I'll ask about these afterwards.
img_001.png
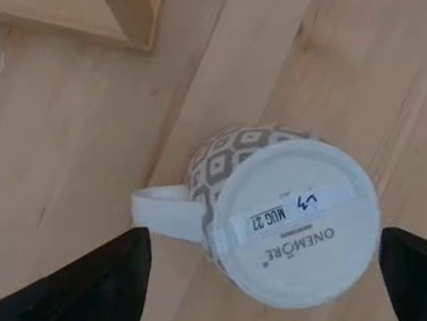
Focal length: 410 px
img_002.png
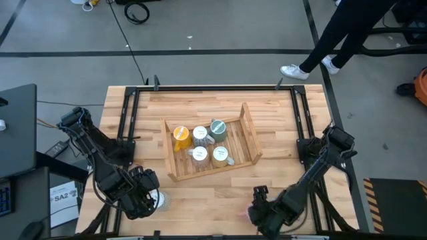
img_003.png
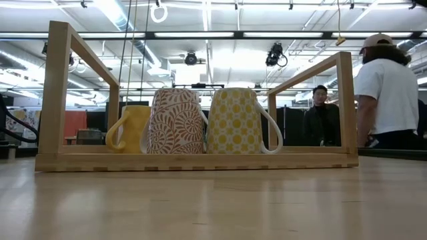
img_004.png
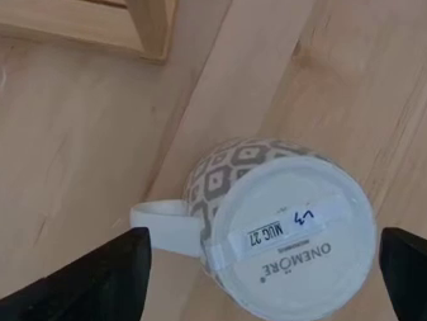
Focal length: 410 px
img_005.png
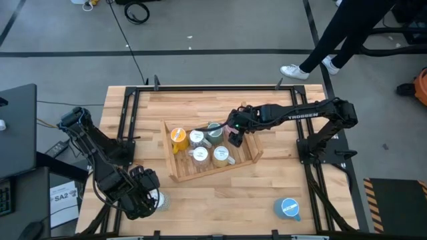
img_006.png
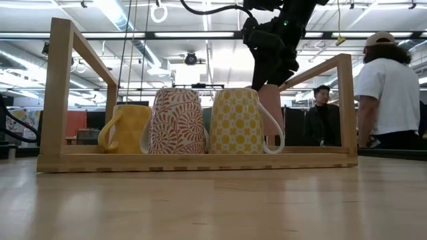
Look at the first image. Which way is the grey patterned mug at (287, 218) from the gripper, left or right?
right
